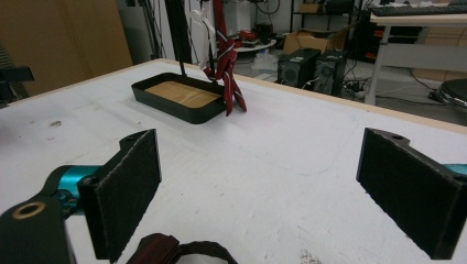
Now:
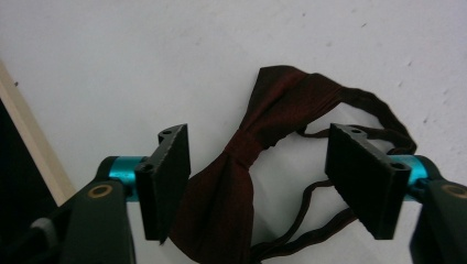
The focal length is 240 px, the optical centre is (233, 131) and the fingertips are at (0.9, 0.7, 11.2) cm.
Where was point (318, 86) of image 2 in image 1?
[165, 244]
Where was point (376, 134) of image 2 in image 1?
out of view
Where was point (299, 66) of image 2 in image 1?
[167, 232]
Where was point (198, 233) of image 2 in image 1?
out of view
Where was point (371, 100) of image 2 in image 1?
[218, 248]
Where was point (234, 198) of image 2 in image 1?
out of view
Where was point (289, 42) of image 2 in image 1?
[168, 215]
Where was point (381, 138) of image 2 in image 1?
out of view
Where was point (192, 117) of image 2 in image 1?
out of view
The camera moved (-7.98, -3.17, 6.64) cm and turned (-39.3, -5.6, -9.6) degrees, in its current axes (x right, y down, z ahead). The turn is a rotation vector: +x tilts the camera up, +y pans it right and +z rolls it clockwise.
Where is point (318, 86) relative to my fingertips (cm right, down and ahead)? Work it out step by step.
Match in image 1: (165, 244)
Lens distortion: small
Corrected for the turn = (165, 244) rotated by (39.3, 5.6, 9.6) degrees = (191, 61)
Parallax in x = 191 - 318 = -127 px
Pixels from centre = 191 - 233 = -42 px
Depth = (focal length * move right - pixels from centre * move ahead) / parallax = (240 * (-7.98) - (-42) * 6.64) / (-127) = (-1915.2 - (-278.88)) / (-127) = -1636.32 / (-127) = 12.9 cm
Right of the camera = (x - centre x) * depth / focal length = (318 - 233) * 12.9 / 240 = 4.6 cm
Down from the camera = (y - centre y) * depth / focal length = (86 - 131) * 12.9 / 240 = -2.4 cm
From the fingertips = (right, down, depth) - fingertips = (4.6, -2.4, 12.9) - (0.9, 0.7, 11.2) = (3.7, -3.1, 1.7) cm
Would the fingertips close on that exact spot? no
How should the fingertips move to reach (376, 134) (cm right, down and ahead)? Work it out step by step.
Match in image 1: out of view, so can't triangulate
Depth: about 13.6 cm
Right of the camera = (x - centre x) * depth / focal length = (376 - 233) * 13.6 / 240 = 8.1 cm
Down from the camera = (y - centre y) * depth / focal length = (134 - 131) * 13.6 / 240 = 0.2 cm
From the fingertips = (right, down, depth) - fingertips = (8.1, 0.2, 13.6) - (0.9, 0.7, 11.2) = (7.2, -0.5, 2.4) cm
Would the fingertips close on that exact spot? no
